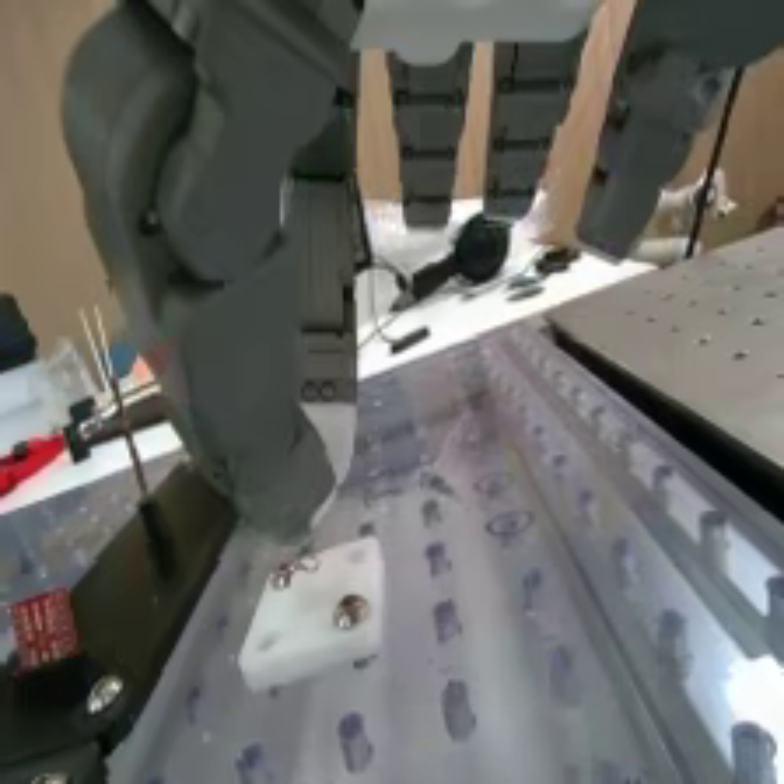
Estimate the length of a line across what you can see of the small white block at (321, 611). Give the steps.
Real span ≈ 4.1 cm
Edge pixels: (248, 638), (383, 590)
Span in pixels = √((383 − 248)² + (638 − 590)²) = 143 px
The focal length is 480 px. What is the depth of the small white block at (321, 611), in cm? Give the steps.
Distance from the camera = focal length × real span ÷ span in pixels = 480 × 4.1 ÷ 143 = 13.8 cm
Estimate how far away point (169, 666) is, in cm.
15.2
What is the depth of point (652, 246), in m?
2.311
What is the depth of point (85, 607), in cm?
18.8
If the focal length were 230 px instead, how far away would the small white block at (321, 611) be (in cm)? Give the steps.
Distance from the camera = focal length × real span ÷ span in pixels = 230 × 4.1 ÷ 143 = 6.6 cm
